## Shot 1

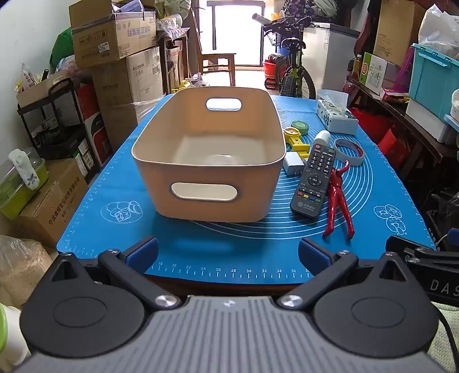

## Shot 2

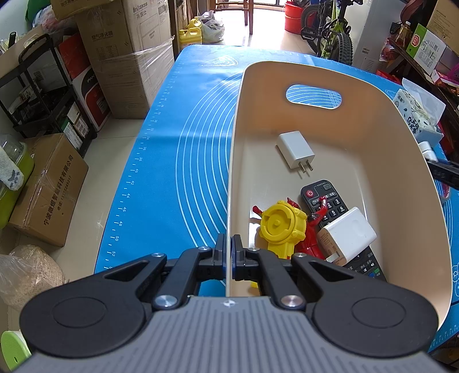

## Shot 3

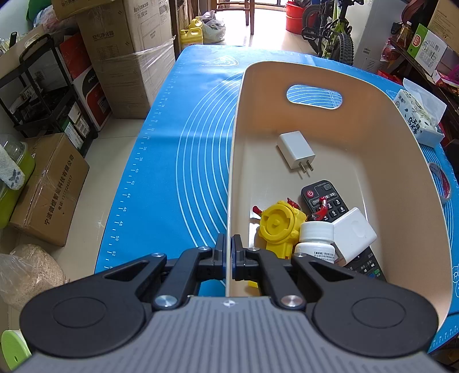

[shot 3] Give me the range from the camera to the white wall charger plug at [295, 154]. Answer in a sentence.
The depth of the white wall charger plug at [295, 154] is 26.8 cm.

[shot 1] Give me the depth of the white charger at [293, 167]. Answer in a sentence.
The white charger at [293, 167] lies at roughly 38.8 cm from the camera.

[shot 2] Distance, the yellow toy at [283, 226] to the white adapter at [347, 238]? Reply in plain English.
Straight-line distance, the yellow toy at [283, 226] to the white adapter at [347, 238]: 6.8 cm.

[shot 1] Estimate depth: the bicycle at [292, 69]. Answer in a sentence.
By my estimate, the bicycle at [292, 69] is 105.3 cm from the camera.

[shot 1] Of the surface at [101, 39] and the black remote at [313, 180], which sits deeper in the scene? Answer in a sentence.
Looking at the surface at [101, 39] and the black remote at [313, 180], the one further back is the surface at [101, 39].

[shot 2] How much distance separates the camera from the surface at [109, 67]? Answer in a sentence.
The z-distance from the camera to the surface at [109, 67] is 69.2 cm.

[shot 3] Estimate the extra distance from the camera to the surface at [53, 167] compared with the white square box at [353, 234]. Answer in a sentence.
From the camera, the surface at [53, 167] is more distant than the white square box at [353, 234] by 38.8 cm.

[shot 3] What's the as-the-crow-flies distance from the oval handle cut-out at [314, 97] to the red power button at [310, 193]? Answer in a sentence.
From the oval handle cut-out at [314, 97] to the red power button at [310, 193] it is 23.5 cm.

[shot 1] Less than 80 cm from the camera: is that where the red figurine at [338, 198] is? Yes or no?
yes

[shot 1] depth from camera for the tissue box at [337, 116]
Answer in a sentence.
The distance from the camera to the tissue box at [337, 116] is 50.7 cm.

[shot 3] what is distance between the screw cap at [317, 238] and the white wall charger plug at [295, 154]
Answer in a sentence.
Taking depth into account, the screw cap at [317, 238] and the white wall charger plug at [295, 154] are 13.1 cm apart.

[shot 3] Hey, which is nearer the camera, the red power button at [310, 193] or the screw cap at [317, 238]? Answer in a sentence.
Looking at the red power button at [310, 193] and the screw cap at [317, 238], what sits nearer the lens is the screw cap.

